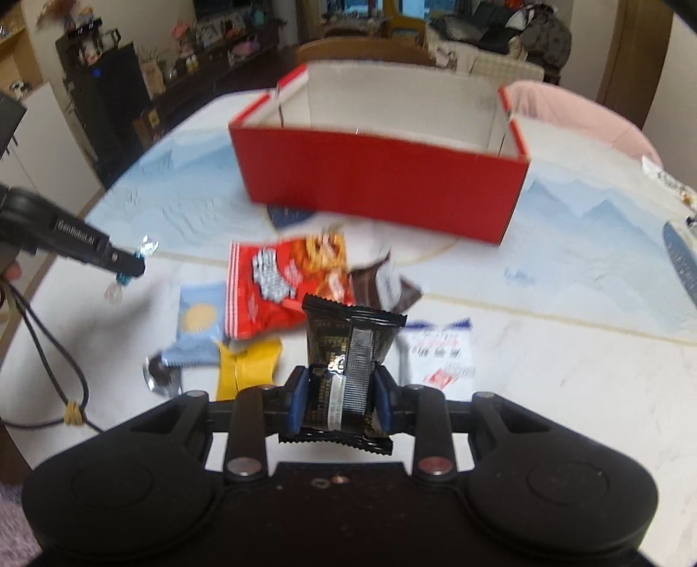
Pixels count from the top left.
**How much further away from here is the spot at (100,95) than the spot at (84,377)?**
44.3 inches

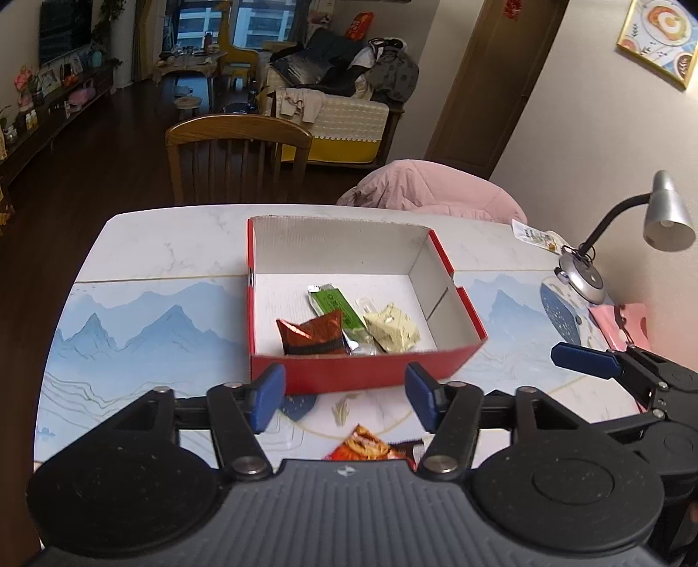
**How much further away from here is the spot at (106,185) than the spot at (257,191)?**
22.0 inches

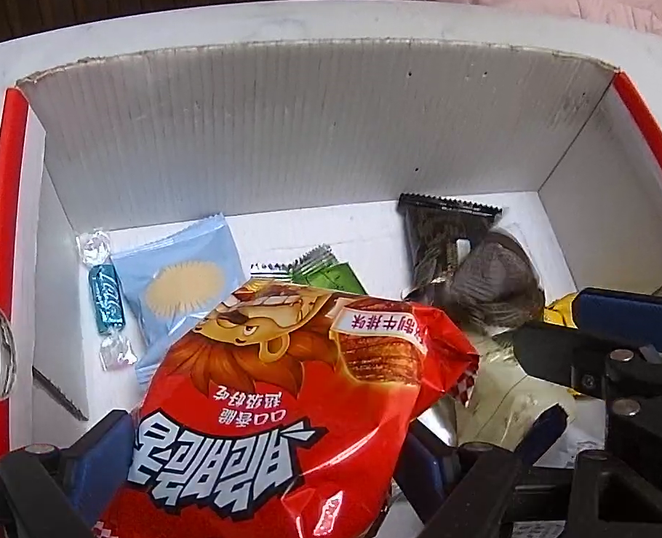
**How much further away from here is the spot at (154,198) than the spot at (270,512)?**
5.7 inches

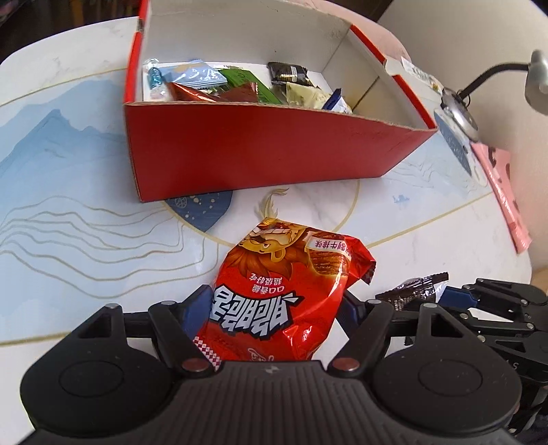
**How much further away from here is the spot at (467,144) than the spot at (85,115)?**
13.1 inches

